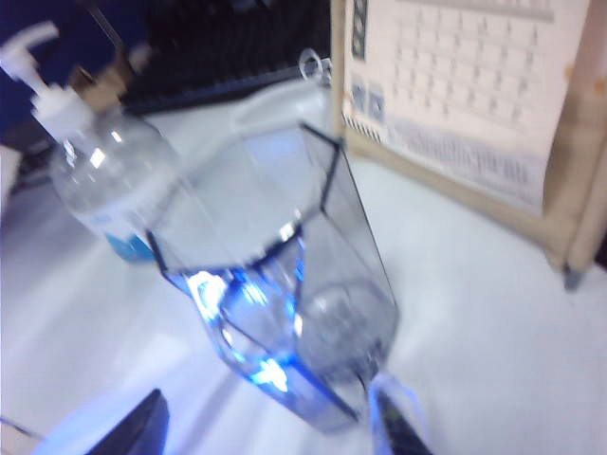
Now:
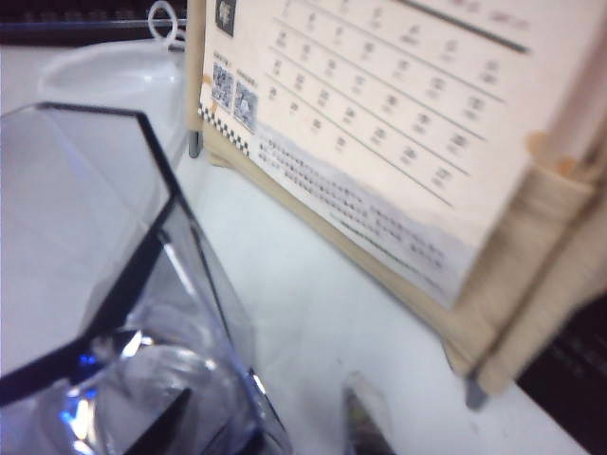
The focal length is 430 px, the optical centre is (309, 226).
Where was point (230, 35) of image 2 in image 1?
[362, 59]
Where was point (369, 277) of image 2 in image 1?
[482, 216]
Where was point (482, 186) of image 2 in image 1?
[542, 113]
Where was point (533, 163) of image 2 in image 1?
[573, 88]
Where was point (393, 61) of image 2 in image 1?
[474, 47]
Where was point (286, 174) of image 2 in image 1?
[409, 148]
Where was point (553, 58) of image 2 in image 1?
[568, 20]
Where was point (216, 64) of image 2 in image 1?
[353, 83]
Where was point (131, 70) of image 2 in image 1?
[292, 104]
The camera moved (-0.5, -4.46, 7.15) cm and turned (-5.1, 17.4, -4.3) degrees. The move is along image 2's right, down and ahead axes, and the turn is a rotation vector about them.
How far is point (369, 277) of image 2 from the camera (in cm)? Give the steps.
Match in image 1: (482, 216)
Lens distortion: small
Without the rotation = (482, 216) rotated by (5.1, -17.4, 4.3) degrees = (345, 187)
Shift in y = 187 − 277 = -90 px
Pixels from centre = 187 − 226 = -39 px
Depth = (focal length × move down − pixels from centre × move ahead) / shift = (430 × (-4.46) − (-39) × 7.15) / (-90) = (-1917.8 − (-278.85)) / (-90) = -1638.95 / (-90) = 18.2 cm
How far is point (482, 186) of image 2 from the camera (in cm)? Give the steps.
Match in image 1: (542, 113)
Lens distortion: small
Without the rotation = (542, 113) rotated by (5.1, -17.4, 4.3) degrees = (405, 97)
Shift in y = 97 − 186 = -89 px
Pixels from centre = 97 − 226 = -129 px
Depth = (focal length × move down − pixels from centre × move ahead) / shift = (430 × (-4.46) − (-129) × 7.15) / (-89) = (-1917.8 − (-922.35)) / (-89) = -995.45 / (-89) = 11.2 cm
